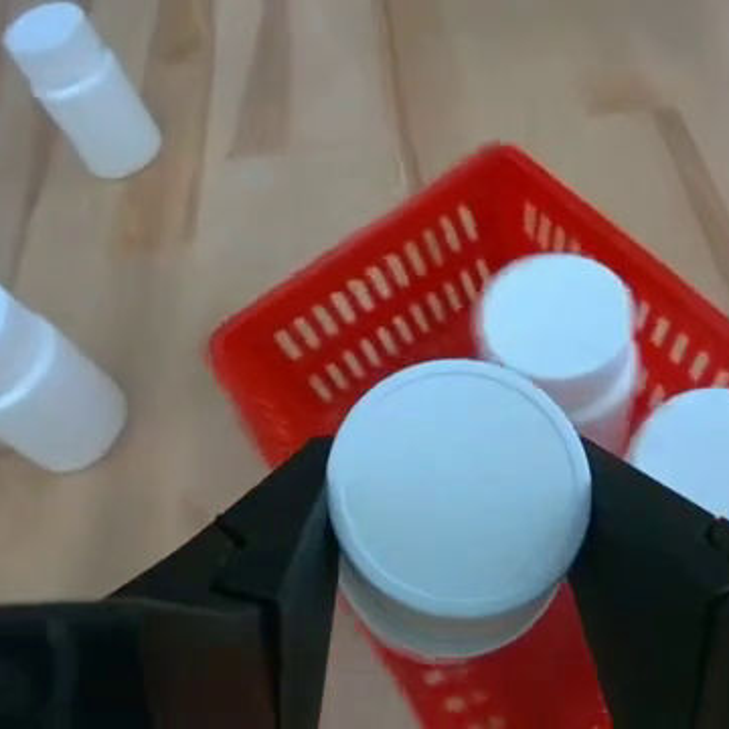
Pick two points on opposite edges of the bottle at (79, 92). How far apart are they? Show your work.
True size: about 3.8 cm
Endpoints: (50, 114), (119, 64)
Size in the image = sqrt((119 - 50)^2 + (114 - 64)^2) = 85 px
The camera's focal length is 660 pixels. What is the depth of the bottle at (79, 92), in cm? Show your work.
Depth = focal length * true size / size in the image = 660 * 3.8 / 85 = 29.5 cm
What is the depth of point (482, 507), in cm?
8.5
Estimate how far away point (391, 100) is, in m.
0.322
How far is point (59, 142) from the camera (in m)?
0.349
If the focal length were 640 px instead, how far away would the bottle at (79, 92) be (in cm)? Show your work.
Depth = focal length * true size / size in the image = 640 * 3.8 / 85 = 28.6 cm
